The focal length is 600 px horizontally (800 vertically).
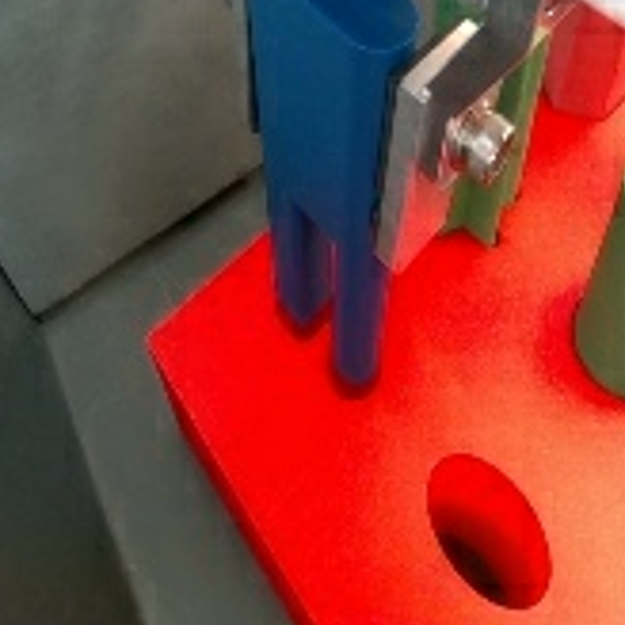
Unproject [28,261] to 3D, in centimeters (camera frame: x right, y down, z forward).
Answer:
(-12.7, -1.7, 26.3)

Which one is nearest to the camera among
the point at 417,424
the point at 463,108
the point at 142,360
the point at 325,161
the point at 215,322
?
the point at 463,108

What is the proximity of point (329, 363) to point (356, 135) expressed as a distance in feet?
0.27

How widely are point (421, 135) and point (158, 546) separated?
16.1 centimetres

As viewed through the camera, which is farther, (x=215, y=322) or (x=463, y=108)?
(x=215, y=322)

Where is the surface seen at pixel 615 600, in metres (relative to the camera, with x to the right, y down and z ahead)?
(0.078, 0.056, 0.157)

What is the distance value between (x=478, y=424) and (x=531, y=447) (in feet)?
0.05

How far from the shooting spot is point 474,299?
202 millimetres

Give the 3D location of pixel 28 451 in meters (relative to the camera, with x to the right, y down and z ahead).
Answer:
(-0.098, 0.036, 0.204)

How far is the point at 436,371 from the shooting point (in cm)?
19.1

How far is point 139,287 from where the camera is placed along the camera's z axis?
0.28 metres

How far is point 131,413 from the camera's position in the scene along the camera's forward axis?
0.813 ft

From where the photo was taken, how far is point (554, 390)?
0.606ft

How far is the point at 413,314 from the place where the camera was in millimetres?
201

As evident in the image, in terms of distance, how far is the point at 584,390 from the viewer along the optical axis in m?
0.18

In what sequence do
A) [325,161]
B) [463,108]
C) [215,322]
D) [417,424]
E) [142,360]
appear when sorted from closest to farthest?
1. [463,108]
2. [325,161]
3. [417,424]
4. [215,322]
5. [142,360]

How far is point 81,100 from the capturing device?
10.46 inches

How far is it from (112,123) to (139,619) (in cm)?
16.2

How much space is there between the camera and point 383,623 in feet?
0.52

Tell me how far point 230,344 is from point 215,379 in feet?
0.04

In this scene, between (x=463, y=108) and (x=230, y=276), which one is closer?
(x=463, y=108)

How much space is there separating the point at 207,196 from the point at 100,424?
0.10 meters
